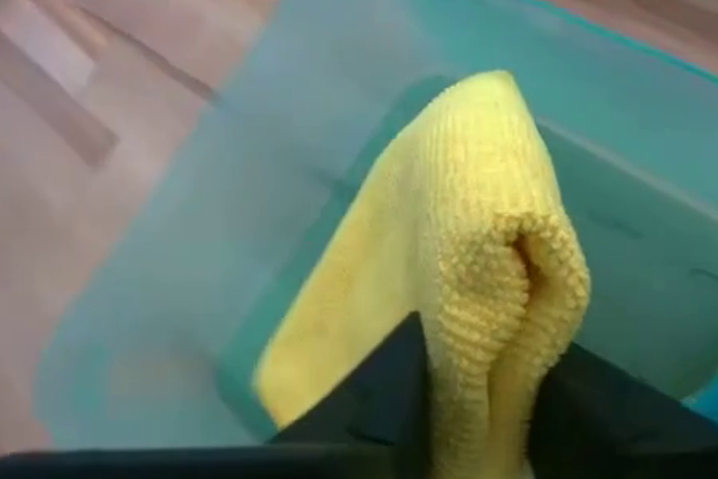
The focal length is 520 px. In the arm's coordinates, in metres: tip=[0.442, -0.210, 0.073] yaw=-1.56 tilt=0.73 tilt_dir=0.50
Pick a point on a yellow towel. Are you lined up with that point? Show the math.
Yellow towel: pixel (434, 264)
Where the gripper would land if lowered straight down: (481, 331)
Gap right in the image ≈ 0.004 m
Gap up in the image ≈ 0.007 m
Image right, in the arm's axes = (cos(yaw), sin(yaw)) = (cos(-1.56), sin(-1.56)) = (0.011, -1.000)
Image up, in the arm's axes = (-sin(yaw), cos(yaw)) = (1.000, 0.011)
Move = gap right × image right + gap up × image up = 0.004 × (0.011, -1.000) + 0.007 × (1.000, 0.011) = (0.007, -0.004) m
Goal = tip + move = (0.442, -0.210) + (0.007, -0.004) = (0.449, -0.214) m
Length of the move = √(0.007² + (-0.004)²) = 0.008 m
Lined up (within 0.02 m)? 0.008 < 0.02, so yes
